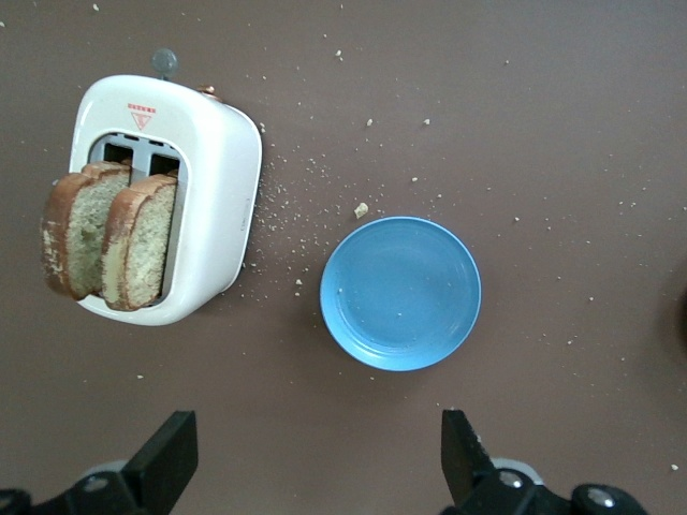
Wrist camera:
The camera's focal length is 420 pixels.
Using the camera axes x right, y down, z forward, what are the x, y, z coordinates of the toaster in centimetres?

(-15.2, -11.4, 34.7)

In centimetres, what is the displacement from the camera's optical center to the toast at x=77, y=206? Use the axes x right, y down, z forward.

(-19.9, -4.1, 30.5)

